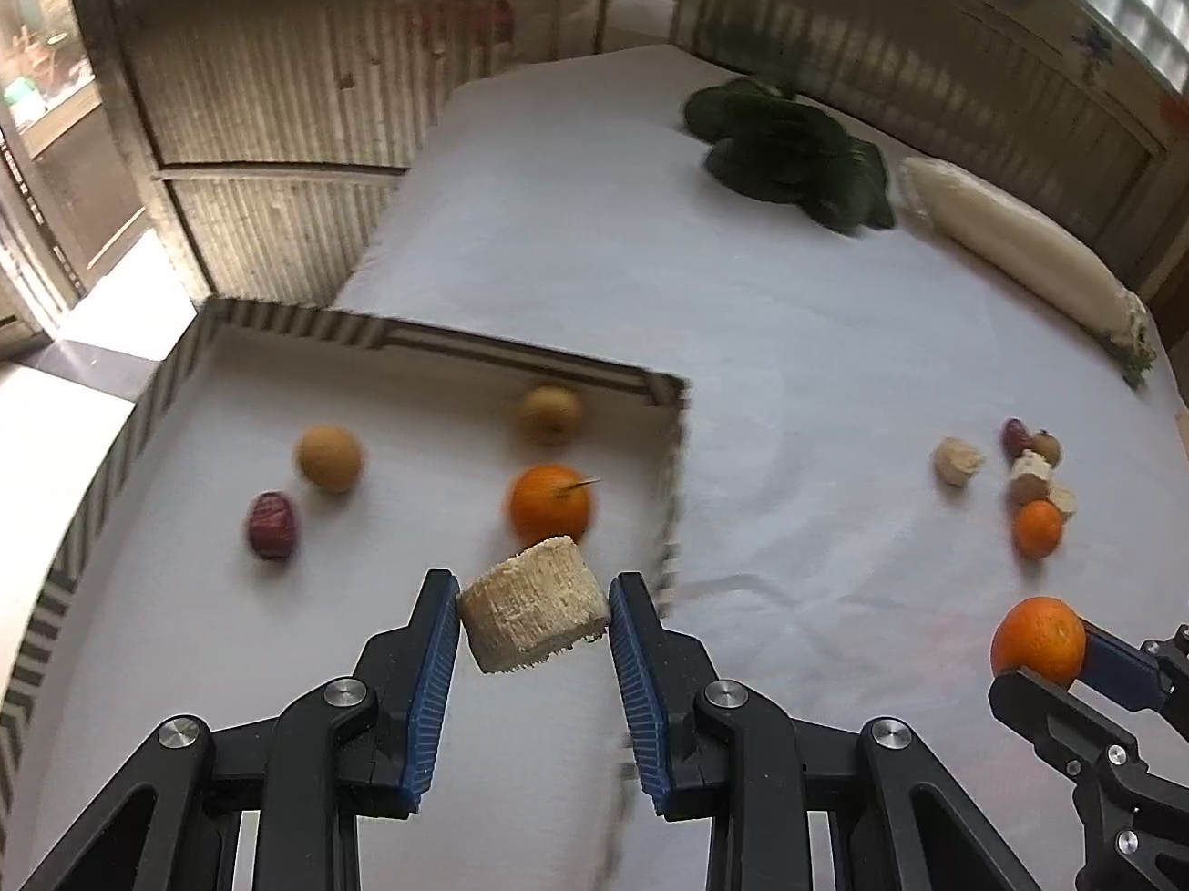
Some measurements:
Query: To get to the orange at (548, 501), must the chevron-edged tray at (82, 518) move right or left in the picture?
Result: Right
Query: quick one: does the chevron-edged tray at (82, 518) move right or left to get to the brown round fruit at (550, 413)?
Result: Right
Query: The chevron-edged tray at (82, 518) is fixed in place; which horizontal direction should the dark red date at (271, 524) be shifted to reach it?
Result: Left
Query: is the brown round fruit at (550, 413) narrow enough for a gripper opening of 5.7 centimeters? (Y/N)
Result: Y
